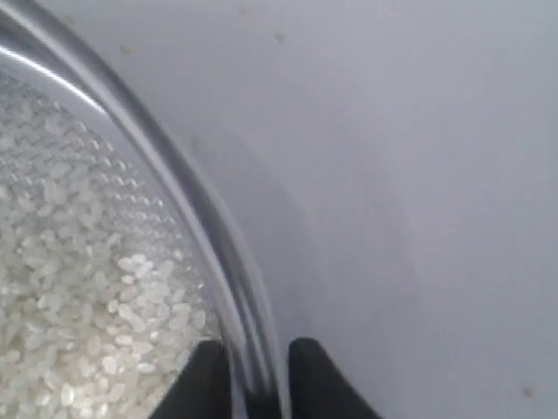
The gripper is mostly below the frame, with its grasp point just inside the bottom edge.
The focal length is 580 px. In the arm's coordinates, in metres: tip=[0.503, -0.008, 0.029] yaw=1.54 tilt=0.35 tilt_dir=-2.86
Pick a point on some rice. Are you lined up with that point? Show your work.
Rice: pixel (2, 307)
Spot straight below the gripper: (246, 414)
Offset right in the image ≈ -0.062 m
Offset up in the image ≈ 0.019 m
Image right, in the arm's axes = (cos(yaw), sin(yaw)) = (cos(1.54), sin(1.54)) = (0.031, 1.000)
Image up, in the arm's axes = (-sin(yaw), cos(yaw)) = (-1.000, 0.031)
Move = offset right × image right + offset up × image up = -0.062 × (0.031, 1.000) + 0.019 × (-1.000, 0.031) = (-0.021, -0.061) m
Target = tip + move = (0.503, -0.008) + (-0.021, -0.061) = (0.482, -0.069) m
Length of the move = √((-0.021)² + (-0.061)²) = 0.065 m
Lined up (within 0.02 m)? 0.065 ≥ 0.02, so no
